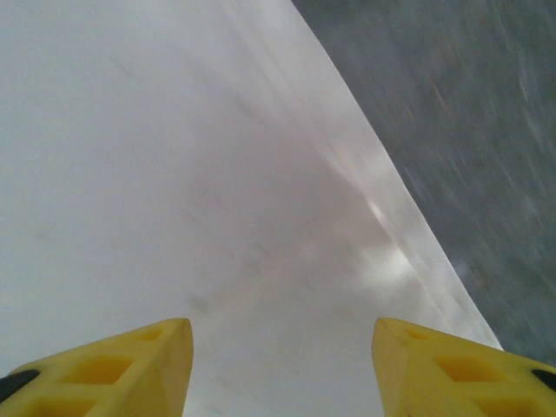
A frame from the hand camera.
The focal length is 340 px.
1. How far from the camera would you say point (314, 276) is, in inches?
5.5 inches
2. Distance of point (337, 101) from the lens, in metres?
0.129 metres
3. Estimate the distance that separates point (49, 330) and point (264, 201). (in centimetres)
11.5 centimetres
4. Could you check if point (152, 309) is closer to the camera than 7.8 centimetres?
No
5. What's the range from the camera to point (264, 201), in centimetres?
13.6 centimetres
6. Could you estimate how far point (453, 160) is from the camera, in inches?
5.1 inches
